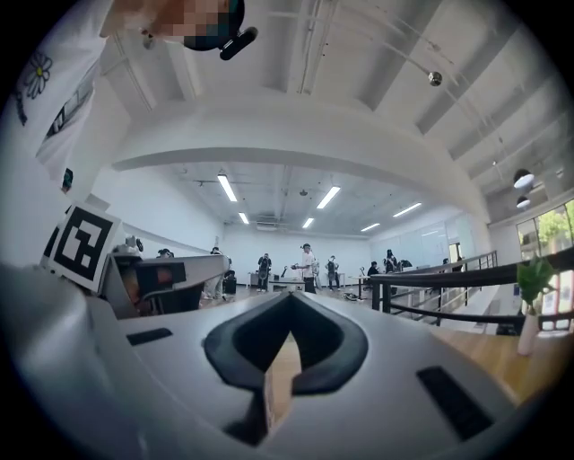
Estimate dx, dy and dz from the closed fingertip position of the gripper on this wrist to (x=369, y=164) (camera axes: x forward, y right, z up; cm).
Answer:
(120.7, 91.1, 74.6)

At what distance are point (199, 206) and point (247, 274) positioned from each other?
3.397m

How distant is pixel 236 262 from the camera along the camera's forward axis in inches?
222.32

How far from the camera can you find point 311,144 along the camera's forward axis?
126.9 centimetres

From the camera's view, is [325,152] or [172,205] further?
[172,205]

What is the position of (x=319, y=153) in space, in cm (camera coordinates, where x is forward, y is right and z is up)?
(125.0, 30.5, 74.0)

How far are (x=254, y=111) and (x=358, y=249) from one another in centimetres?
674.4

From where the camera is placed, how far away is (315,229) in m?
6.341

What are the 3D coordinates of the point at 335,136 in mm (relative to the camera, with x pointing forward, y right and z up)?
(1355, 538, 1050)

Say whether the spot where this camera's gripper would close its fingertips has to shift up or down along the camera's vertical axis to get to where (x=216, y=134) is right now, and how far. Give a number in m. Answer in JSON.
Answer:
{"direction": "up", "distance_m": 1.036}

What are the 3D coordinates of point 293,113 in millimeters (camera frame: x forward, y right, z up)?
(1375, 52, 1384)

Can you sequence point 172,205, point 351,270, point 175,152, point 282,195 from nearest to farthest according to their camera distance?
point 175,152 < point 172,205 < point 282,195 < point 351,270

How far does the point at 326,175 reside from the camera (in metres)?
3.604

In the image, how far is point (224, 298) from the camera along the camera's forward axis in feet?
11.255

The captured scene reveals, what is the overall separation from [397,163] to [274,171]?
2.835 metres

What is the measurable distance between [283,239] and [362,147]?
16.895 feet

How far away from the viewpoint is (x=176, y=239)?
3180 mm

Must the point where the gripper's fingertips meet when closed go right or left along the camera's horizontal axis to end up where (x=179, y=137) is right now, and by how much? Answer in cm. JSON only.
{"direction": "left", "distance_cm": 125.2}

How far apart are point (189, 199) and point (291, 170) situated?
3.303m

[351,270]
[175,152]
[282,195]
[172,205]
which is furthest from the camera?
[351,270]

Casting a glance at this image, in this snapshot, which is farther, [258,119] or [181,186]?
[181,186]

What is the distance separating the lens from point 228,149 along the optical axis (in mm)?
1172

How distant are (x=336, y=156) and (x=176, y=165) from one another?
12.555ft

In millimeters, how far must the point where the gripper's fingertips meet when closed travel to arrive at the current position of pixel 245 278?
6197

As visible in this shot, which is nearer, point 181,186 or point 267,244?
point 181,186

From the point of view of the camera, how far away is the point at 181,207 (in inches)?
132.60

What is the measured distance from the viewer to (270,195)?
15.321 ft
